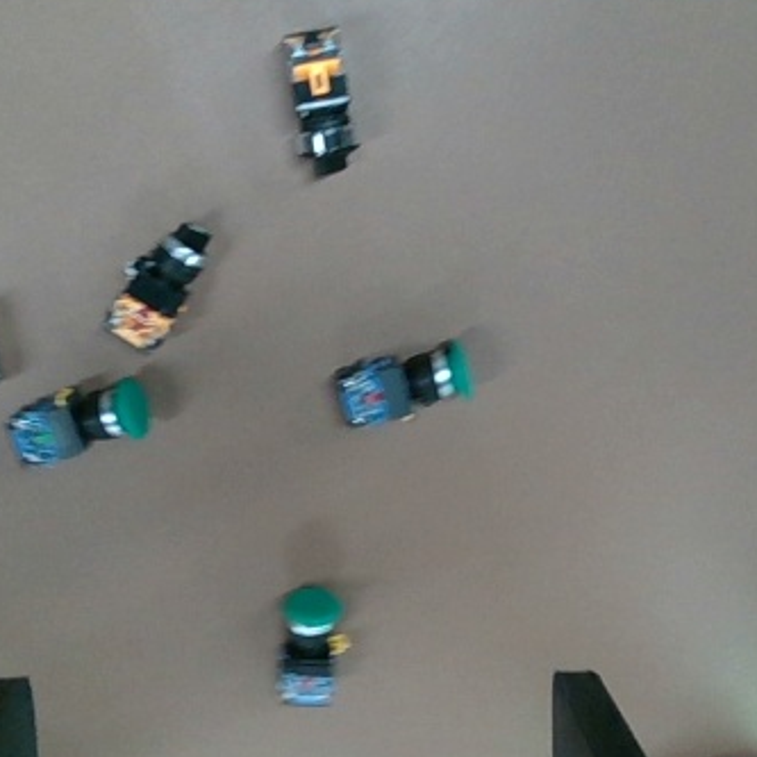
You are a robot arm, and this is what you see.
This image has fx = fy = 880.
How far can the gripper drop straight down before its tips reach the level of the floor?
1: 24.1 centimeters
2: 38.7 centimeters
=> 2
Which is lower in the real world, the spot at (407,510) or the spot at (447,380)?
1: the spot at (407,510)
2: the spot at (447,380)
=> 1
